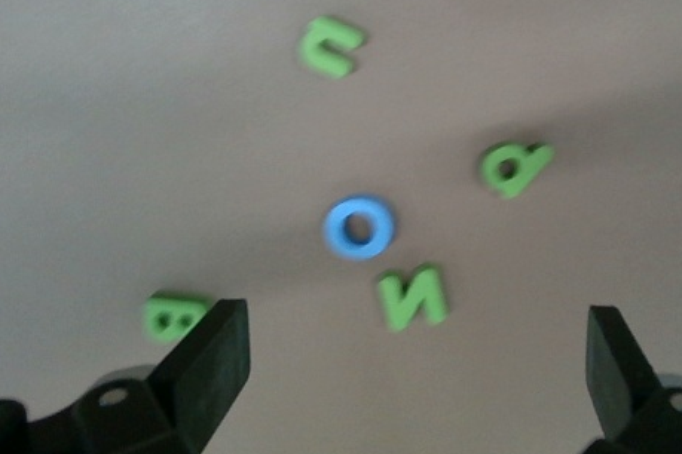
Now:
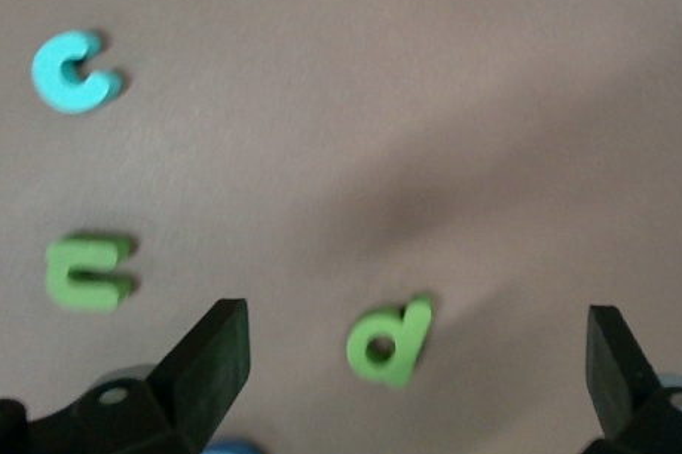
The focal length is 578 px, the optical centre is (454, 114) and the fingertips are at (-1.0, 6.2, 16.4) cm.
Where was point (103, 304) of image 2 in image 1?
[335, 73]
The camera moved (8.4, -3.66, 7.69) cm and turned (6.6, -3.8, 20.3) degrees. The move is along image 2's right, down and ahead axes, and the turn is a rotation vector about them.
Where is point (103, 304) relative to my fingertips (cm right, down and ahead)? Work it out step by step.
In image 1: (335, 73)
Lens distortion: small
With the camera's turn undone = (335, 73) rotated by (-6.6, 3.8, -20.3) degrees = (378, 175)
Disparity in x = 378 - 103 = 275 px
Pixels from centre = 378 - 454 = -76 px
Depth = (focal length * move right - pixels from centre * move ahead) / disparity = (578 * 8.4 - (-76) * 7.69) / 275 = (4855.2 - (-584.44)) / 275 = 5439.64 / 275 = 19.8 cm
Right of the camera ~ -12.2 cm
Down from the camera ~ 6.6 cm
Offset = (right, down, depth) - fingertips = (-12.2, 6.6, 19.8) - (-1.0, 6.2, 16.4) = (-11.2, 0.4, 3.4) cm
Between the fingers? no
